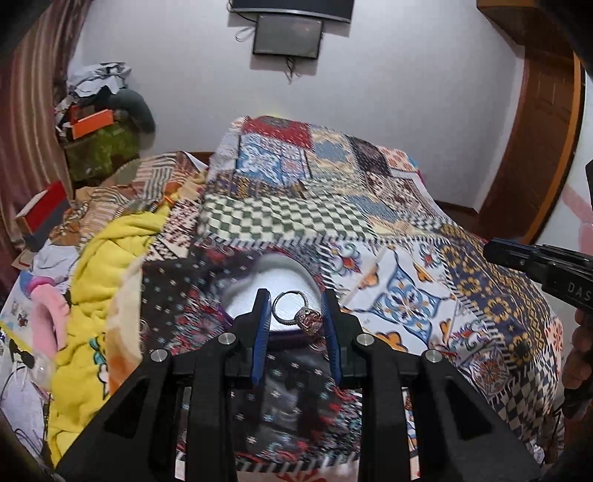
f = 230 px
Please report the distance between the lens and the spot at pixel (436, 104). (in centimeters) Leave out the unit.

125.6

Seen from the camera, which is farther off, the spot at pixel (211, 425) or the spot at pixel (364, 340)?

spot at pixel (364, 340)

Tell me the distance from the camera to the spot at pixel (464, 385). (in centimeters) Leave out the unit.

4.6

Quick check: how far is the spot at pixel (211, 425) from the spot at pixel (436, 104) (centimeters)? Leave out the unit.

193.4

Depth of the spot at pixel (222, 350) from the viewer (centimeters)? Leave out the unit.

7.2

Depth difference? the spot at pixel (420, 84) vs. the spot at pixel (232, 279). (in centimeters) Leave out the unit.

92.1

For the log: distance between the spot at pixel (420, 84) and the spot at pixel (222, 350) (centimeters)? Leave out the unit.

182.0

